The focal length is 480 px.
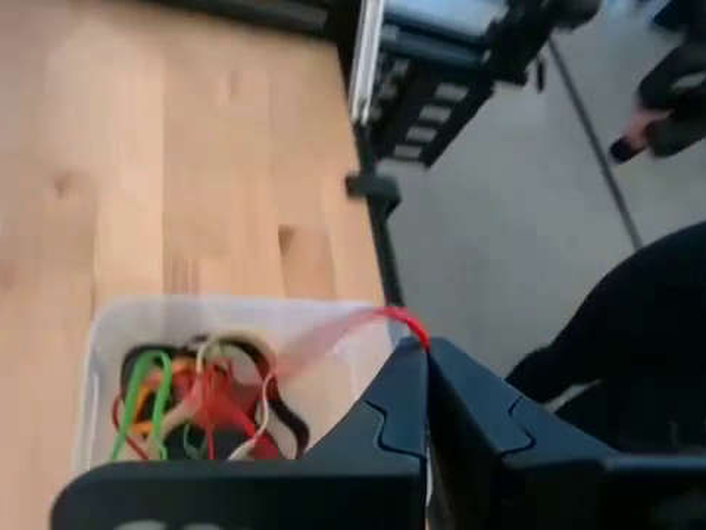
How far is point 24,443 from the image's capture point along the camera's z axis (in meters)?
0.300

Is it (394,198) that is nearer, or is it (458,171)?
(394,198)

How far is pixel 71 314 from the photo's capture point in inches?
13.43

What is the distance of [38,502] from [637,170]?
257.7 cm

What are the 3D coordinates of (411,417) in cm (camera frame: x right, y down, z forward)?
(0.8, 2.2, 6.7)

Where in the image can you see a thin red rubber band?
(393,314)

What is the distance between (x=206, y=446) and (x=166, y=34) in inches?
15.94

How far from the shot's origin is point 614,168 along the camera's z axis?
7.114 feet

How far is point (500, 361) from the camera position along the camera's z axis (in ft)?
4.718

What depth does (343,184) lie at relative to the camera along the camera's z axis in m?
0.482

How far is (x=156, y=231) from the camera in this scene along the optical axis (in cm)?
39.1

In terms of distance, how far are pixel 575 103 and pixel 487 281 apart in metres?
1.304

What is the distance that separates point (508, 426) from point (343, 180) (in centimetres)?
43.6

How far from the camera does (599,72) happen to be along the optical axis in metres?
2.550

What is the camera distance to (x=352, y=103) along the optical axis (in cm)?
52.4

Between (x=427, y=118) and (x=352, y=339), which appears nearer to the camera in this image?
(x=352, y=339)

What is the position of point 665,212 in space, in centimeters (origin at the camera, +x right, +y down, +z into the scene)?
(147.2, -24.6, 216.1)

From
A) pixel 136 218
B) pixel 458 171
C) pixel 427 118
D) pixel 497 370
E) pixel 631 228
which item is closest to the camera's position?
pixel 136 218
